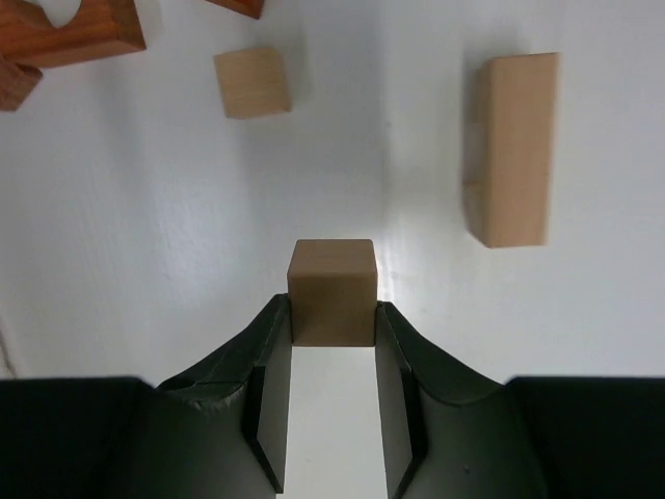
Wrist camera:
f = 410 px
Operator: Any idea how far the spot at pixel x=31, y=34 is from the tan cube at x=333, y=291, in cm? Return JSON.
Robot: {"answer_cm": 19.8}
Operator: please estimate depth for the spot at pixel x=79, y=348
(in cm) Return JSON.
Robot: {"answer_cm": 27.6}
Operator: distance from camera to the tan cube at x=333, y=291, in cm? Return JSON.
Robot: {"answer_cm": 13.6}
